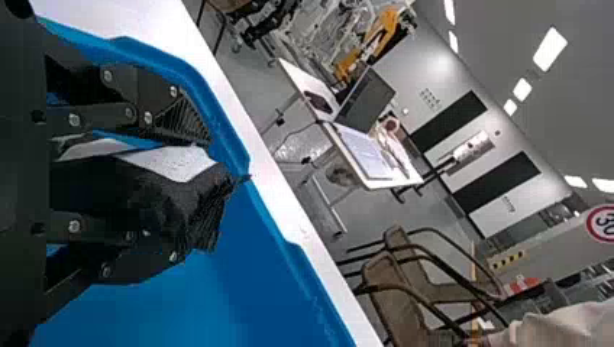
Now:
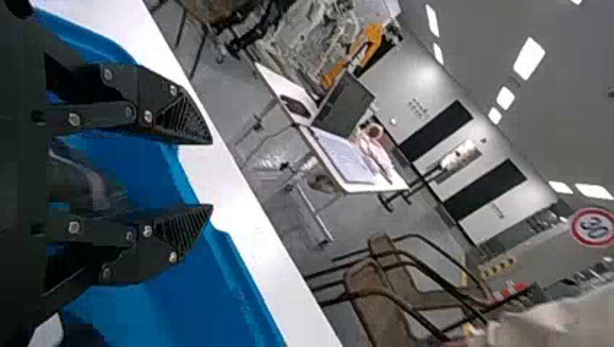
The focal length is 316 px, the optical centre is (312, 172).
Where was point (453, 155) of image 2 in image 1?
[466, 147]
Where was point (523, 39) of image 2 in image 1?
[545, 30]
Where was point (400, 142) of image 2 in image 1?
[411, 133]
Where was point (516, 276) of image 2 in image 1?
[526, 270]
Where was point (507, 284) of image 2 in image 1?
[517, 278]
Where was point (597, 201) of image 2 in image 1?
[612, 196]
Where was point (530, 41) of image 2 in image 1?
[553, 31]
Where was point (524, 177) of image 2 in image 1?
[538, 170]
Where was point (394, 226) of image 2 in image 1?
[405, 217]
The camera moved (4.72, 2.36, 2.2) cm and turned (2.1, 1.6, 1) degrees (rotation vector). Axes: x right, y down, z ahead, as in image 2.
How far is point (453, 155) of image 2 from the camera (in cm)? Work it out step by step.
Match in image 1: (466, 147)
Lens distortion: small
Without the rotation = (466, 147) rotated by (-2.1, -1.6, -1) degrees = (455, 156)
Shift in x = 455 − 453 = 2 px, too small to triangulate
Depth ≈ 805.9 cm
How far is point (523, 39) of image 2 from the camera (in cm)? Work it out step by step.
Match in image 1: (545, 30)
Lens distortion: small
Without the rotation = (545, 30) rotated by (-2.1, -1.6, -1) degrees = (526, 43)
Shift in y = 43 − 39 = 4 px, too small to triangulate
Depth ≈ 410.4 cm
